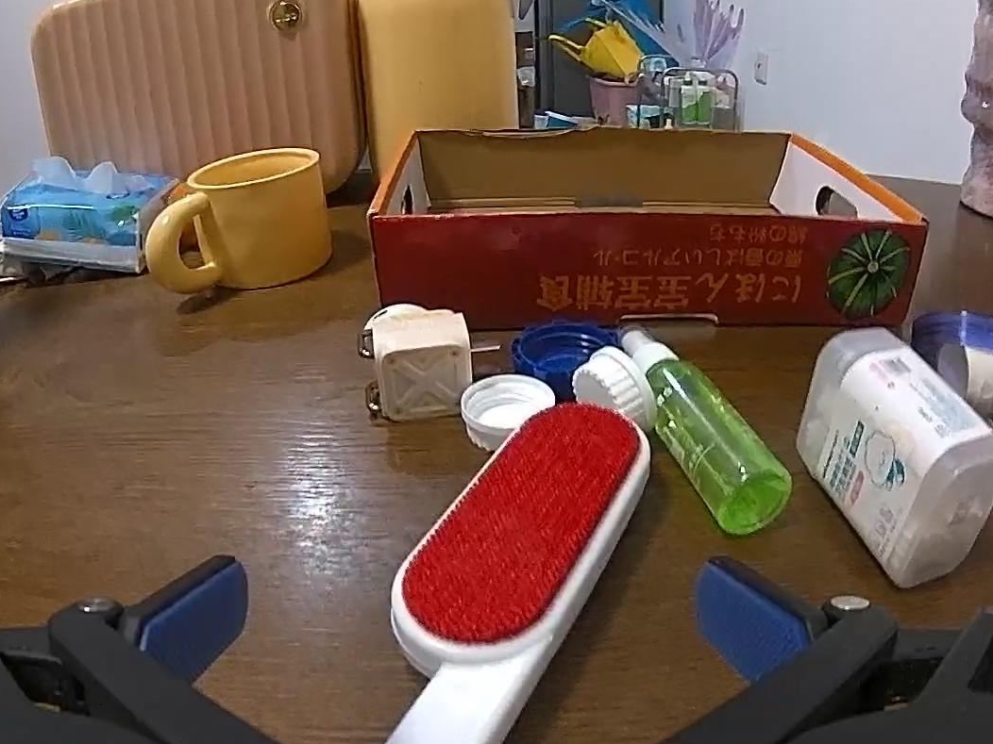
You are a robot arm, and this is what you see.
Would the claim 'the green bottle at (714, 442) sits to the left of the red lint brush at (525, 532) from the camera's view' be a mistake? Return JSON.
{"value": "yes"}

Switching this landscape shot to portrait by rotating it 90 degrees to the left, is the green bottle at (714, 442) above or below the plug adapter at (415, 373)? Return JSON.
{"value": "above"}

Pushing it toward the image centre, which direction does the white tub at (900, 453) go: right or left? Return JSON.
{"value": "left"}

